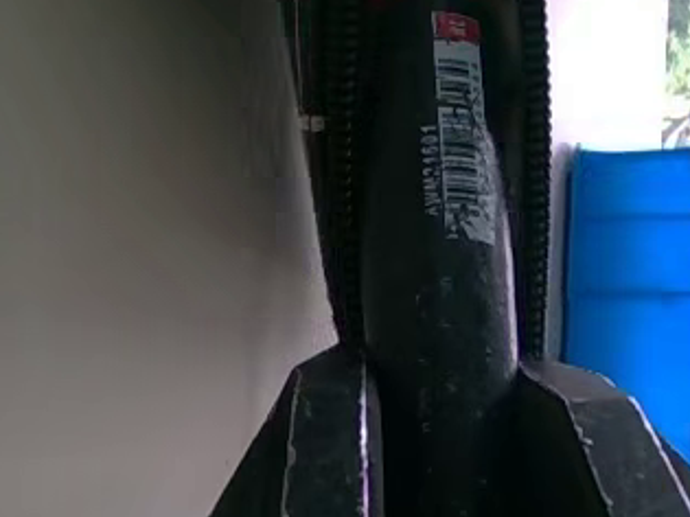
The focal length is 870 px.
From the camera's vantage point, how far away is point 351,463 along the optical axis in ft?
0.228

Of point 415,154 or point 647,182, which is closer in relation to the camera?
point 415,154

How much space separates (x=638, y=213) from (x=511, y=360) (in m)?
0.371

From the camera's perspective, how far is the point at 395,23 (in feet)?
0.359

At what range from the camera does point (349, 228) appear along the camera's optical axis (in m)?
0.108

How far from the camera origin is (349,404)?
78 millimetres

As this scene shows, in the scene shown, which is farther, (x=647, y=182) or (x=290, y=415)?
(x=647, y=182)

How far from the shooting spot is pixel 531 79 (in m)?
0.109

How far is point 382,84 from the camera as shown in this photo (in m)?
0.107

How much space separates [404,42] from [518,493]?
57 millimetres

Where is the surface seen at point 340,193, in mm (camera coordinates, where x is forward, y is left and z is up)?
(110, 1, 8)

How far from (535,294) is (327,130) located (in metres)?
0.034

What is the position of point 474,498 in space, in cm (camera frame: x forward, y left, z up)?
(7.7, -1.2, -2.2)

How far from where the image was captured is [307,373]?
8.5 cm

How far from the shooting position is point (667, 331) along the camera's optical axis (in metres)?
0.416

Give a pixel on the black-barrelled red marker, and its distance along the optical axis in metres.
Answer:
(437,193), 0.097 metres

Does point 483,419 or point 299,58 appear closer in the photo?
point 483,419
